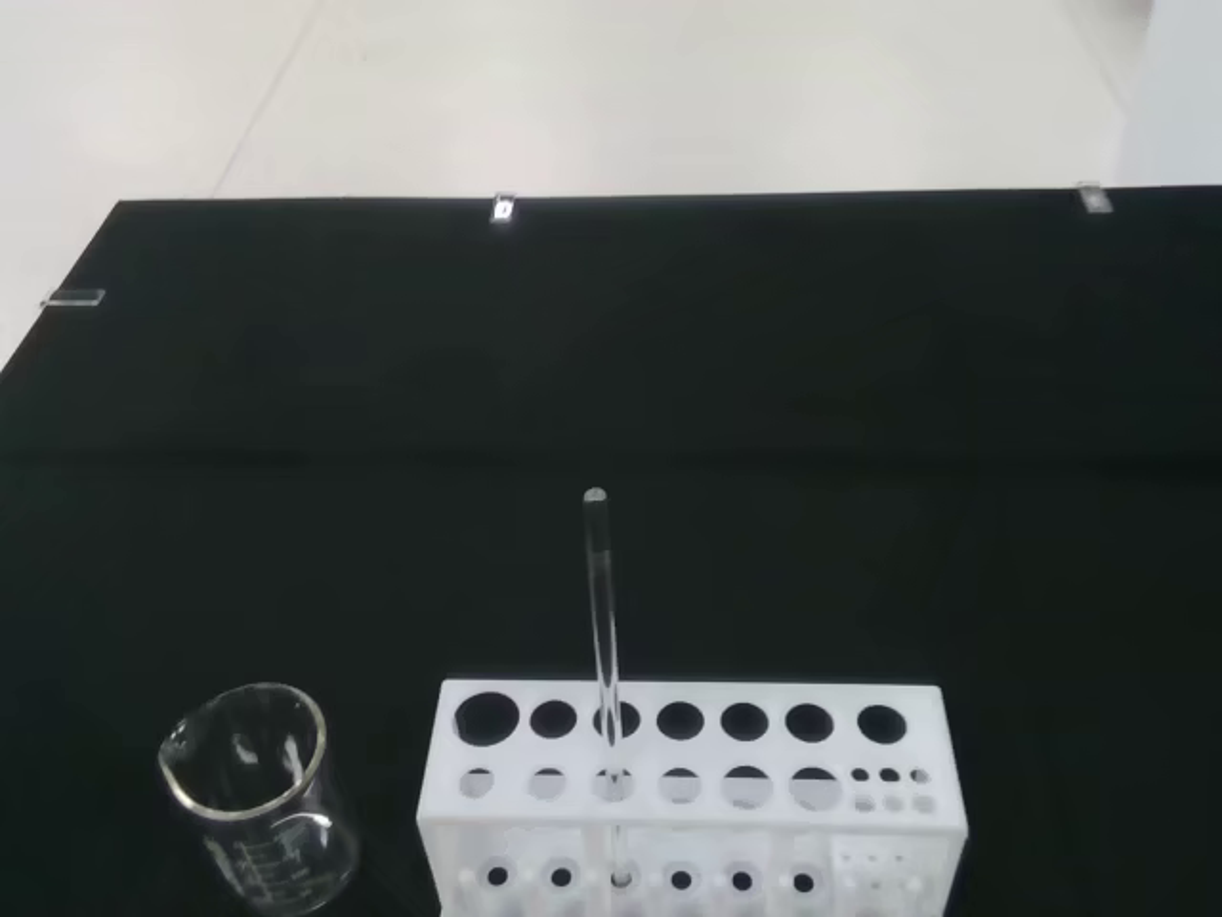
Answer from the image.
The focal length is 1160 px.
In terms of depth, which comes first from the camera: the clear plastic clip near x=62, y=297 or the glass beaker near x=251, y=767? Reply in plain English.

Of the clear plastic clip near x=62, y=297 and the glass beaker near x=251, y=767, the one in front from the camera's view is the glass beaker.

